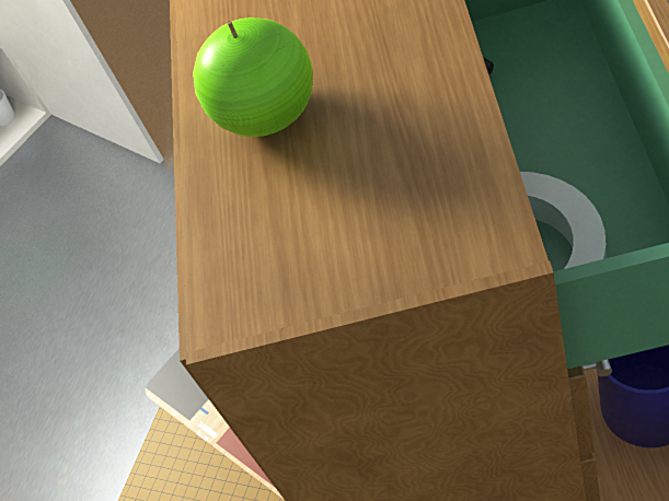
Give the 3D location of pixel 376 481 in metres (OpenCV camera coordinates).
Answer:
(0.026, 0.144, 0.620)

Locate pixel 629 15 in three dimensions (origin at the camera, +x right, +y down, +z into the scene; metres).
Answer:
(0.177, -0.141, 0.596)

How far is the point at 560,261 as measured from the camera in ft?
1.986

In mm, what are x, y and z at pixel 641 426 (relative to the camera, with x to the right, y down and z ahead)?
(263, 151, 849)

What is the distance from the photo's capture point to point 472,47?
57.2 centimetres

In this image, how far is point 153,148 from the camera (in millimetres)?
2390

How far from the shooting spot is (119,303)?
7.221ft

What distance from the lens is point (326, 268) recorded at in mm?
504

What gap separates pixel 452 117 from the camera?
0.544 meters

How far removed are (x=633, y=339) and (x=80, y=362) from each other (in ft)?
5.716

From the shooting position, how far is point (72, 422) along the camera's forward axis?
6.709 ft

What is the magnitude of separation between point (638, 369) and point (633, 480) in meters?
0.109

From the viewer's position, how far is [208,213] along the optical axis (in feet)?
1.796

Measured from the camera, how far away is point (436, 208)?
50.9 cm
